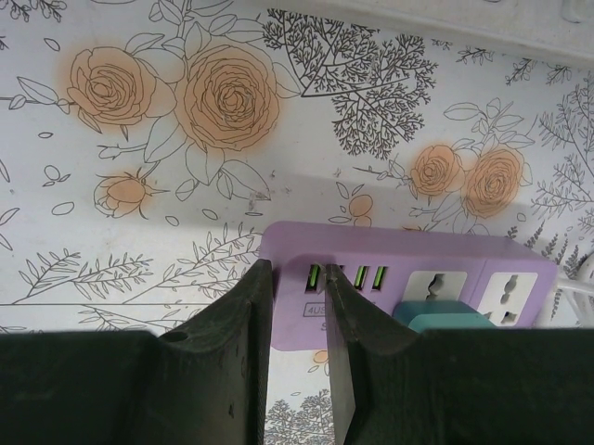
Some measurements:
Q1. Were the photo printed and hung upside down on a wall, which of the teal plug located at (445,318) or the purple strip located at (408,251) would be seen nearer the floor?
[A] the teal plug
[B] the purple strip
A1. B

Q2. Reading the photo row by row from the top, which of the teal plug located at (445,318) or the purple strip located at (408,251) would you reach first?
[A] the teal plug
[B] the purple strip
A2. B

